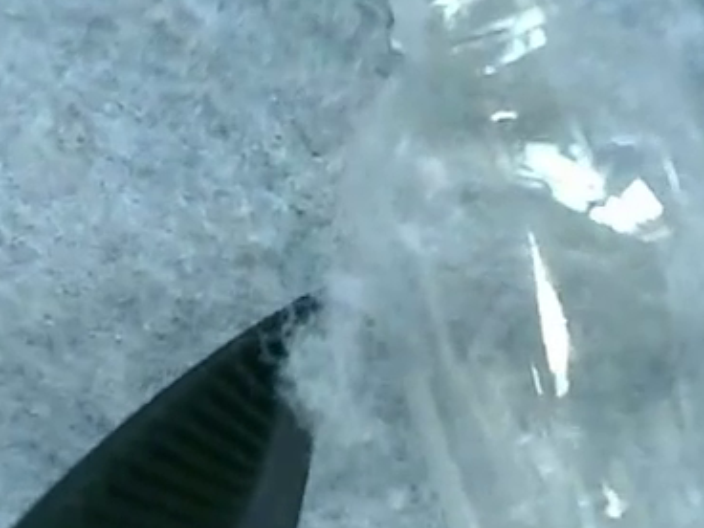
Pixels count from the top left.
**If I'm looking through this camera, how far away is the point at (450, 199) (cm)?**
It's roughly 11.4cm from the lens.

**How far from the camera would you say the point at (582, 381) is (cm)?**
About 12.5cm from the camera.

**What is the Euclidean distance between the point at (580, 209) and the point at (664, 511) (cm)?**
I'd say 5.3cm.

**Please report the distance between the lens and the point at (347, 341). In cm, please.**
Around 12.7cm.

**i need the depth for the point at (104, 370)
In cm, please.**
It's roughly 13.9cm from the lens.

